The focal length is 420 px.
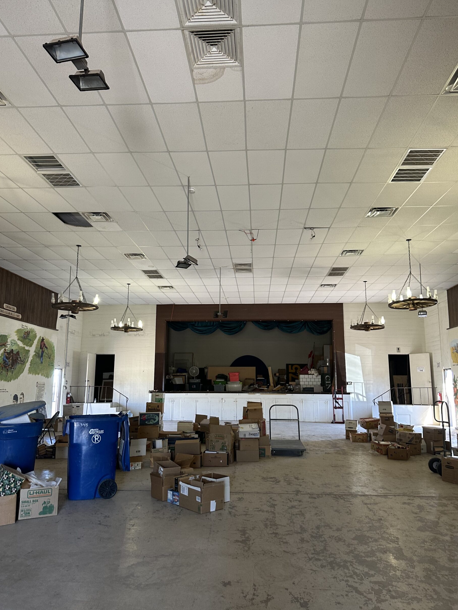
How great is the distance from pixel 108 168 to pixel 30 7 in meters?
2.49

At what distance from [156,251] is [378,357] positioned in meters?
9.82

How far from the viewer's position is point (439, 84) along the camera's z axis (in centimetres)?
403

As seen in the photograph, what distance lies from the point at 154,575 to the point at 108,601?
464mm

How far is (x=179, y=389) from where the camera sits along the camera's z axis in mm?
16699

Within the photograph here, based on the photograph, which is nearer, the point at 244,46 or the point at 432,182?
the point at 244,46

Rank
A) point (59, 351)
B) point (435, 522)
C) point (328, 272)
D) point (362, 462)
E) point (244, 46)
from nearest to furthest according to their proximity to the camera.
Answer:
point (244, 46) → point (435, 522) → point (362, 462) → point (328, 272) → point (59, 351)

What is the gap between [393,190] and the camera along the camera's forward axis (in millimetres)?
6264

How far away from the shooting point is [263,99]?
4.23m

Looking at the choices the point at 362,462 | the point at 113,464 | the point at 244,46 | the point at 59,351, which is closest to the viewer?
the point at 244,46

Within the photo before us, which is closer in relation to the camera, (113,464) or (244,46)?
(244,46)

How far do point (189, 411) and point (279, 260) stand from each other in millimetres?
7216

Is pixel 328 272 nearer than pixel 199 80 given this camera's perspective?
No

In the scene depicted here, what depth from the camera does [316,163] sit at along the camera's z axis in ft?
18.0

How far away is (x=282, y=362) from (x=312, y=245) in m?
10.1

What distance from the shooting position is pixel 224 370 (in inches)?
708

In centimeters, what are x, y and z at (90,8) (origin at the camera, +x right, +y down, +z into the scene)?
(-107, -228, 322)

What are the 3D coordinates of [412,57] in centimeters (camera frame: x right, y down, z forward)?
(162, -218, 370)

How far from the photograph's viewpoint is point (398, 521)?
4.58 meters

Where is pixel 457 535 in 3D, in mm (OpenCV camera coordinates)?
(2284, 2308, 4174)

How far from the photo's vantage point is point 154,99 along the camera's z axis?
13.9 feet

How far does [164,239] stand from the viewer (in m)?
8.46

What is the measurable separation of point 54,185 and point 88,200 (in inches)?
24.8
